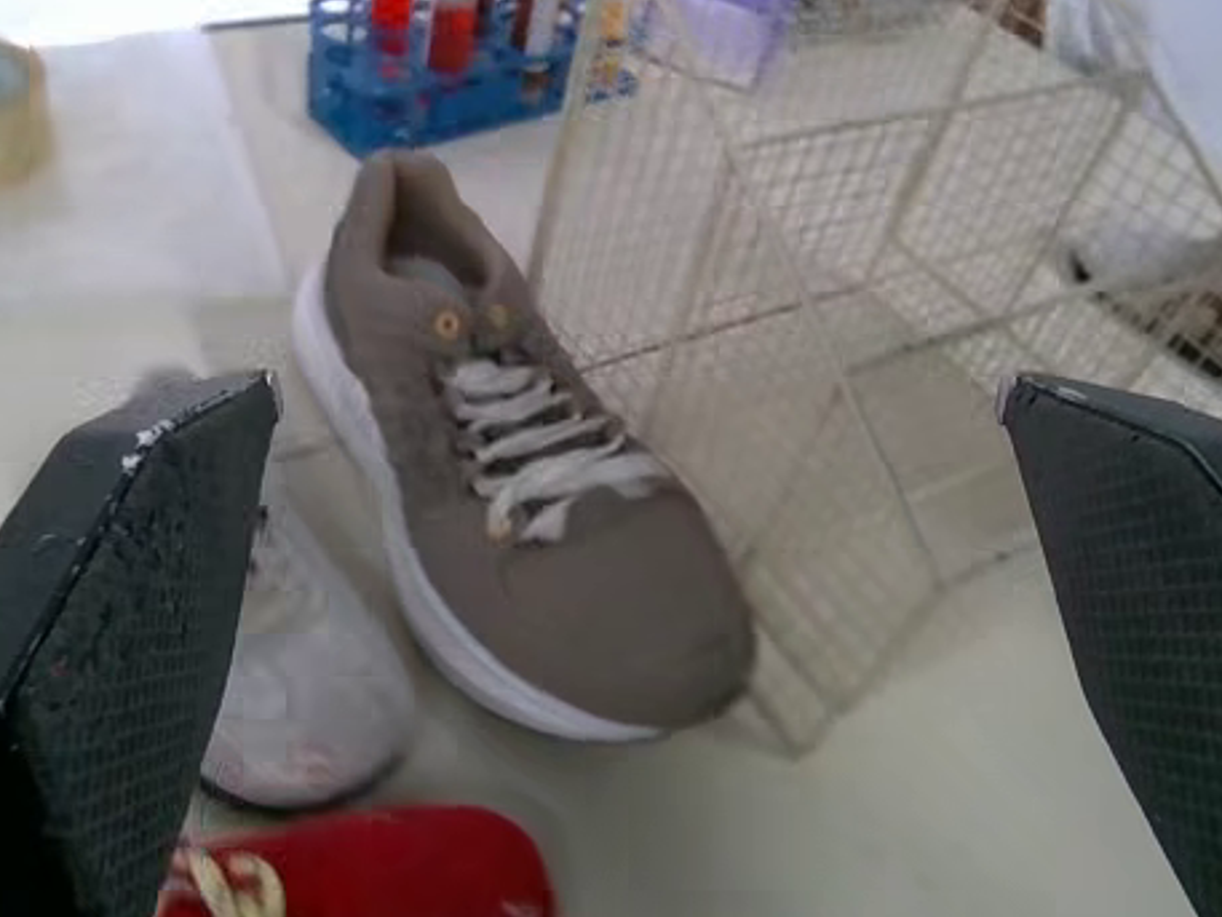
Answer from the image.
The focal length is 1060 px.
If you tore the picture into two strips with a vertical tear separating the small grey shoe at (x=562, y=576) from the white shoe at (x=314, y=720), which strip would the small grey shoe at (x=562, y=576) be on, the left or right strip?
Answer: right
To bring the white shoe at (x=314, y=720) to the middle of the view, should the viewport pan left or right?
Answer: left
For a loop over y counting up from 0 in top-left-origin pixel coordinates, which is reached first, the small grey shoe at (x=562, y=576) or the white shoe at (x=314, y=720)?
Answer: the small grey shoe
